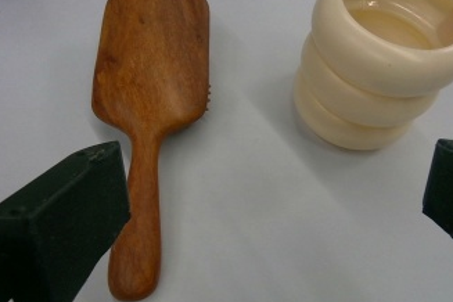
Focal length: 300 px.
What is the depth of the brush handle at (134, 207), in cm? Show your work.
Real span ~ 9.8 cm
Opposite edges: (134, 300), (135, 139)
Span in pixels = sqrt((135 - 134)**2 + (300 - 139)**2) = 161 px
Depth = focal length * real span / span in pixels = 300 * 9.8 / 161 = 18.3 cm
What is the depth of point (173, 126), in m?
0.21
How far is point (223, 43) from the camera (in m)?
0.29
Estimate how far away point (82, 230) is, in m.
0.07
